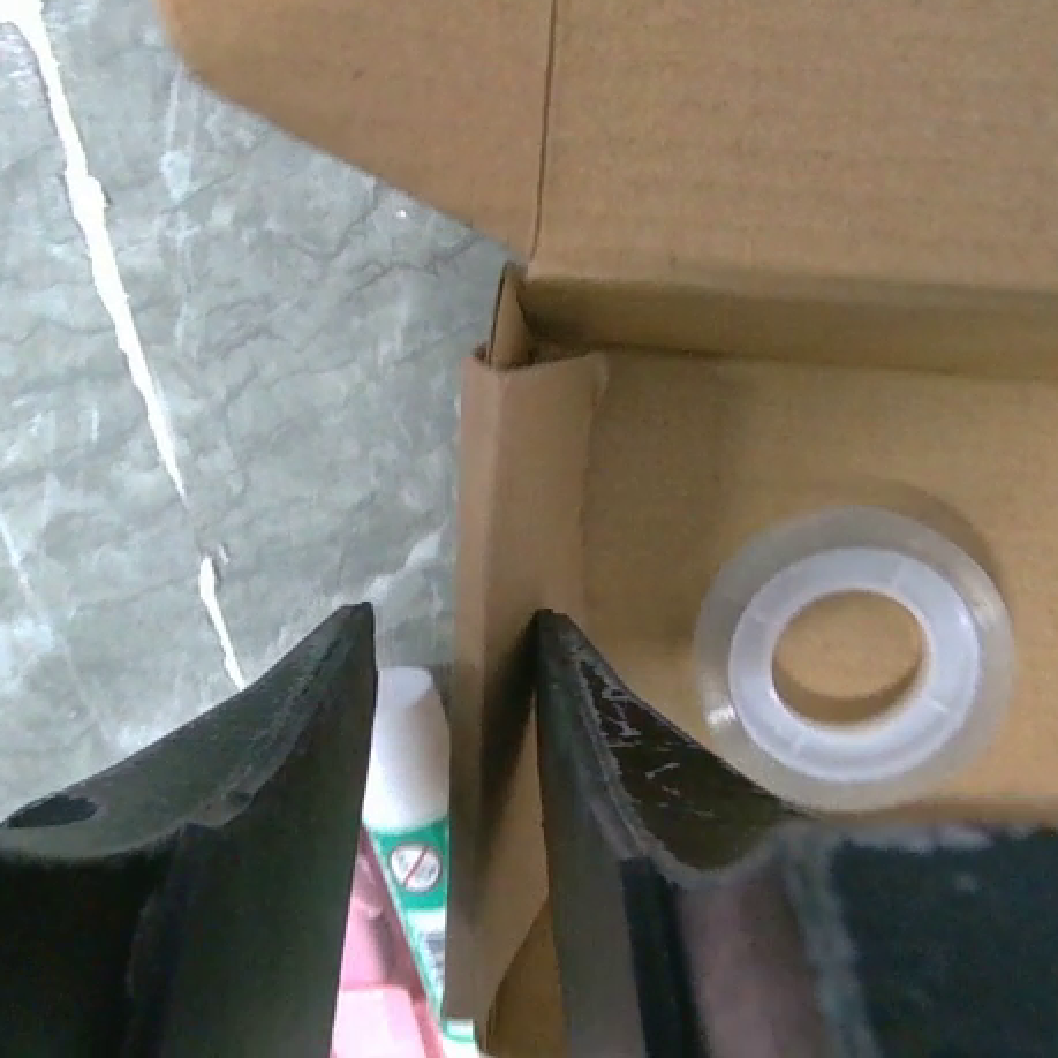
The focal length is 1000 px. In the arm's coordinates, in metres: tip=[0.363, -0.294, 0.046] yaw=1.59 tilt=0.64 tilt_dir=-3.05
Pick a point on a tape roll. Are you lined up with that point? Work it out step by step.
Tape roll: at (860, 764)
Where the gripper would land if lowered straight down: (454, 627)
Gap right in the picture ~ 0.066 m
Gap up in the picture ~ -0.028 m
Picture right, in the arm's axes = (cos(yaw), sin(yaw)) = (cos(1.59), sin(1.59)) = (-0.019, 1.000)
Picture up, in the arm's axes = (-sin(yaw), cos(yaw)) = (-1.000, -0.019)
Move = gap right * picture right + gap up * picture up = 0.066 * (-0.019, 1.000) + (-0.028) * (-1.000, -0.019) = (0.027, 0.067) m
Goal = tip + move = (0.363, -0.294) + (0.027, 0.067) = (0.390, -0.227) m
Length of the move = sqrt(0.027**2 + 0.067**2) = 0.072 m
Lined up (within 0.02 m)? 0.072 >= 0.02, so no
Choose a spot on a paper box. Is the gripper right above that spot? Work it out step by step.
Paper box: at (990, 229)
Where the gripper would land if lowered straight down: (454, 627)
Gap right in the picture ~ 0.060 m
Gap up in the picture ~ 0.057 m
Picture right, in the arm's axes = (cos(yaw), sin(yaw)) = (cos(1.59), sin(1.59)) = (-0.019, 1.000)
Picture up, in the arm's axes = (-sin(yaw), cos(yaw)) = (-1.000, -0.019)
Move = gap right * picture right + gap up * picture up = 0.060 * (-0.019, 1.000) + 0.057 * (-1.000, -0.019) = (-0.058, 0.059) m
Goal = tip + move = (0.363, -0.294) + (-0.058, 0.059) = (0.305, -0.235) m
Length of the move = sqrt((-0.058)**2 + 0.059**2) = 0.083 m
Lined up (within 0.02 m)? 0.083 >= 0.02, so no
